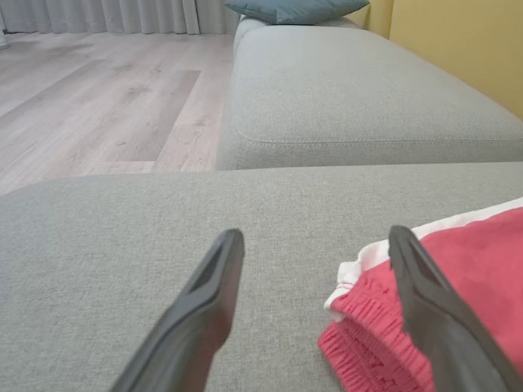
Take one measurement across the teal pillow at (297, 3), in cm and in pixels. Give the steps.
Physical size ≈ 65.6 cm
Edges: (225, 3), (368, 3)
Size in the image = 368 - 225 = 143 px
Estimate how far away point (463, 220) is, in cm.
26.1
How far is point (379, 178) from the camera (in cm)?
39.1
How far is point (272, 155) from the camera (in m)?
0.561
